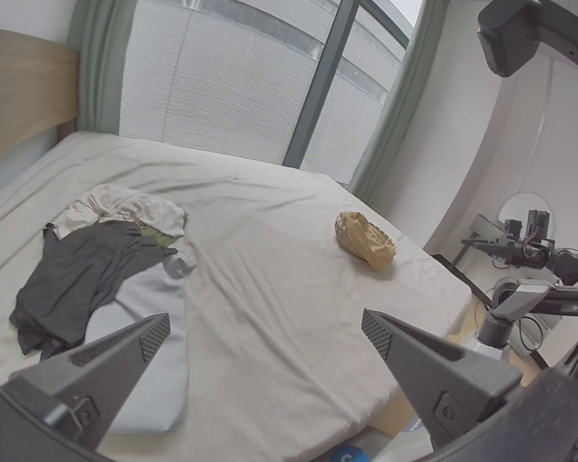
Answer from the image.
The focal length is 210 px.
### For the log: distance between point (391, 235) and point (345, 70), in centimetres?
135.4

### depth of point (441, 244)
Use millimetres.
2116

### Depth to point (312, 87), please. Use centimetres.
142.8

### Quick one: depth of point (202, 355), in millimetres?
296

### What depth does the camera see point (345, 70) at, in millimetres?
1381

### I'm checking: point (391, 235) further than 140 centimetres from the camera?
No

